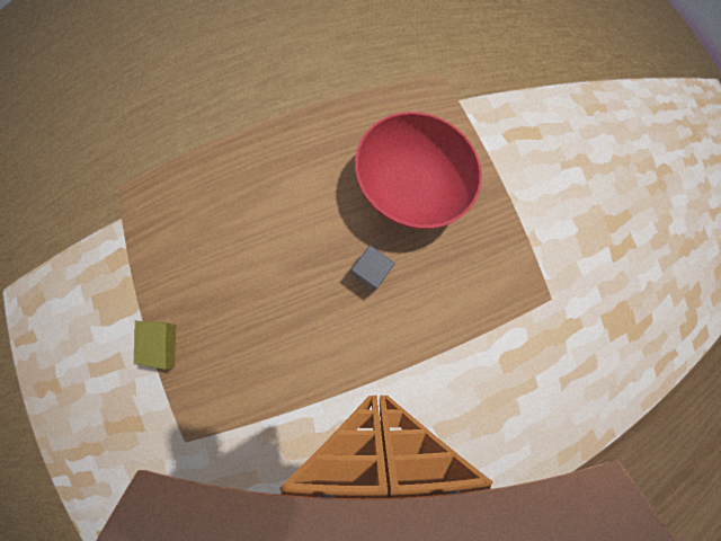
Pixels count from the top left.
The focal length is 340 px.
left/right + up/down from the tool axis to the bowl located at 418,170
right: 0.065 m; up: 0.095 m
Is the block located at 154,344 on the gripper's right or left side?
left
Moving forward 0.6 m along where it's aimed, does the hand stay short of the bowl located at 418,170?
no
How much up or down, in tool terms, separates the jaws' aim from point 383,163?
up: 0.102 m
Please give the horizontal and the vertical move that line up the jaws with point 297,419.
left: 0.076 m; down: 0.168 m
